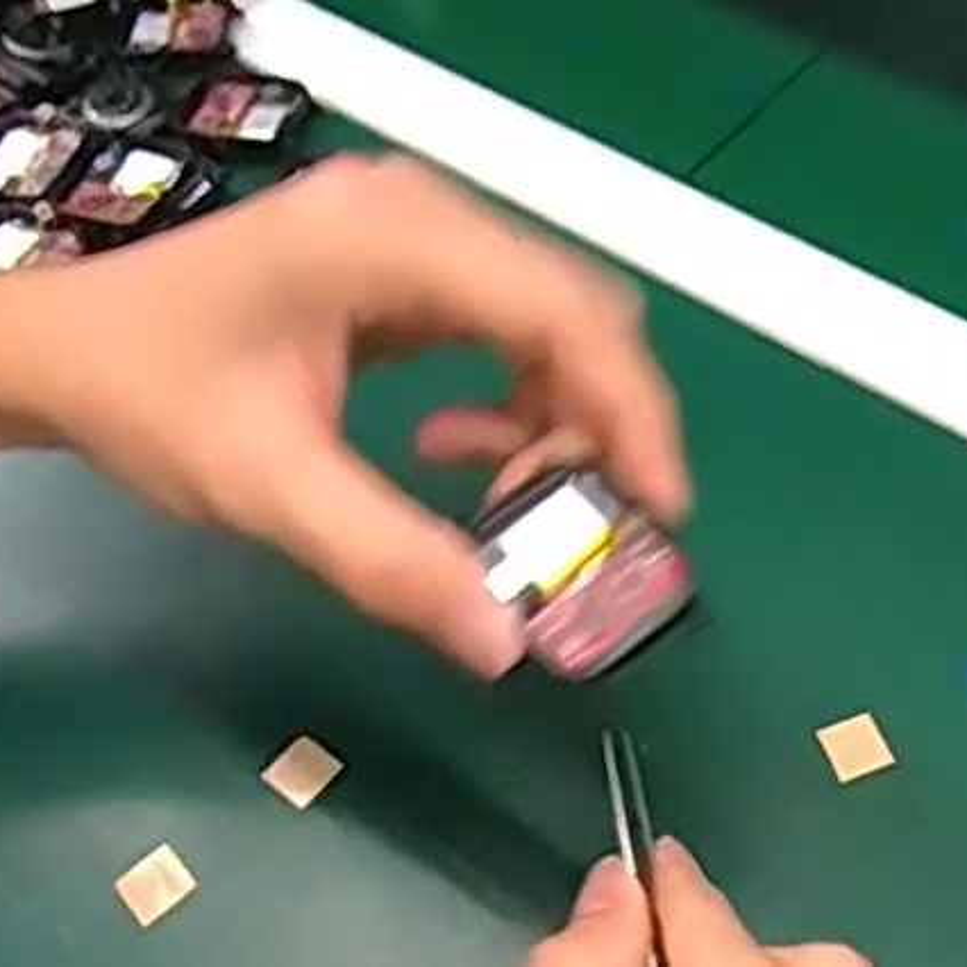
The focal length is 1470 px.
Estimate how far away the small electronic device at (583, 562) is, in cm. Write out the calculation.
Opposite edges: (519, 485), (637, 652)
Physical size ≈ 4.1 cm
Size in the image = √((637 − 519)² + (652 − 485)²) = 204 px
Depth = focal length × physical size ÷ size in the image = 1470 × 4.1 ÷ 204 = 29.5 cm
